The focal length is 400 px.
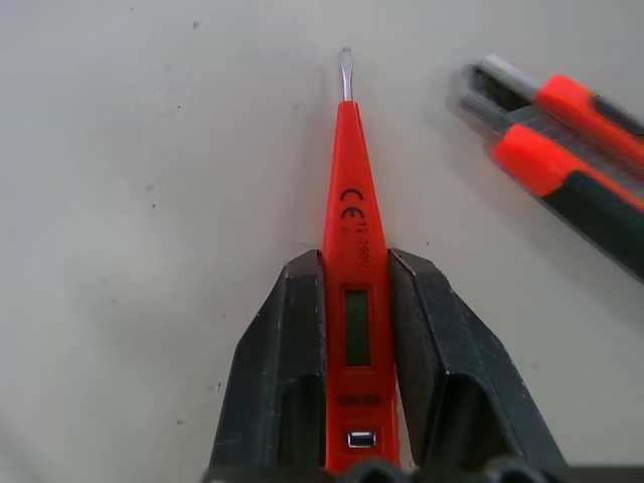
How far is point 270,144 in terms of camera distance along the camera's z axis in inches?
4.28

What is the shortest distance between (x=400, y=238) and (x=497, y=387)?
0.048 metres

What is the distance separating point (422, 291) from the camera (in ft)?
0.245

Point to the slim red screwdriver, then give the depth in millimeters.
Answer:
[351, 303], 87 millimeters

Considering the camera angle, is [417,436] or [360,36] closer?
[417,436]

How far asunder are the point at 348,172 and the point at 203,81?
2.10 inches

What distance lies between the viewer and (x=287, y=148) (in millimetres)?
108

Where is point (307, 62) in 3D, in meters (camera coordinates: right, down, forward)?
(-0.004, -0.051, 0.113)

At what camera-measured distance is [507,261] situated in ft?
0.331

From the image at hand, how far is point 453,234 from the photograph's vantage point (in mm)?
102

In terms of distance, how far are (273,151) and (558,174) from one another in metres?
0.073

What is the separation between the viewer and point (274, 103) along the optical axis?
11.1 centimetres

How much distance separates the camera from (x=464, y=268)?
0.100 metres

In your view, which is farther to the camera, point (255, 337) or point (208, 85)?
point (208, 85)

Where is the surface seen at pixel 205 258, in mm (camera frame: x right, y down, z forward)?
(-30, 4, 103)

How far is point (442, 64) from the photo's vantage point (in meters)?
0.112

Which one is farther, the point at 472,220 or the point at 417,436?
the point at 472,220
